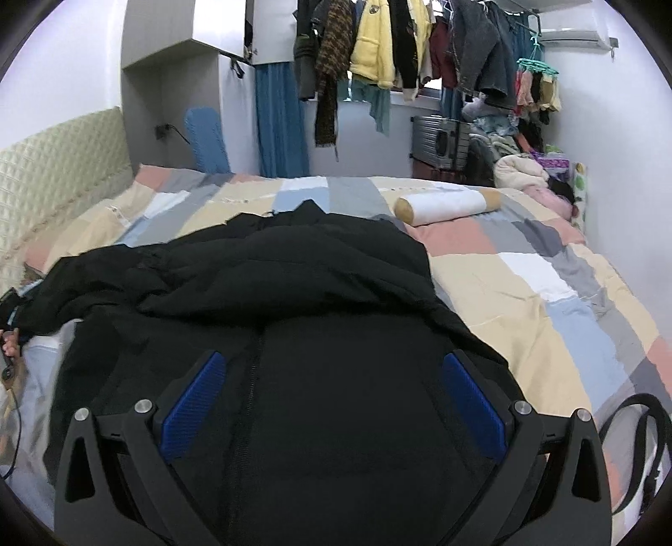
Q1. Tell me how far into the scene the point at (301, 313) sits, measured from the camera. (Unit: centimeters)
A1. Maybe 29.4 centimeters.

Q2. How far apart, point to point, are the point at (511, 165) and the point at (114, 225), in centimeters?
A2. About 226.0 centimeters.

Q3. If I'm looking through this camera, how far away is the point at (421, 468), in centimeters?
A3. The depth is 15.6 centimeters.

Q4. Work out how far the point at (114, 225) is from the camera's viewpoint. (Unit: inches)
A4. 23.8 inches.

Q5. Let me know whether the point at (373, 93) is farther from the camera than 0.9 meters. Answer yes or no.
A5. Yes

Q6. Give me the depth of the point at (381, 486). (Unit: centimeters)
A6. It's about 14.3 centimeters away.

